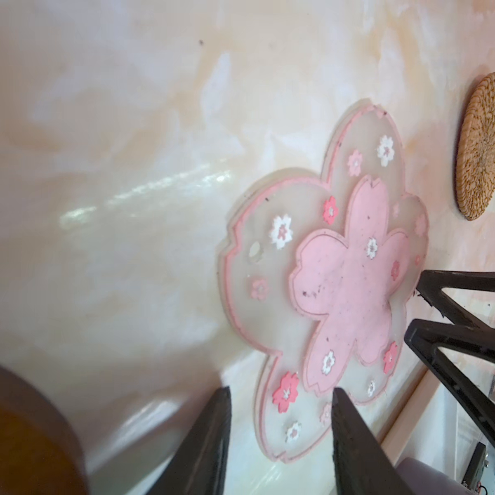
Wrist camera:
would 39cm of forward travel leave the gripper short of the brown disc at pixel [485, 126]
nope
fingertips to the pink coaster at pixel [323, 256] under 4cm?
nope
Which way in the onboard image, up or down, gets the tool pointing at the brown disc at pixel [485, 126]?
up
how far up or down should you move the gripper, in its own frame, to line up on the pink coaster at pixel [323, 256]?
2.9cm up
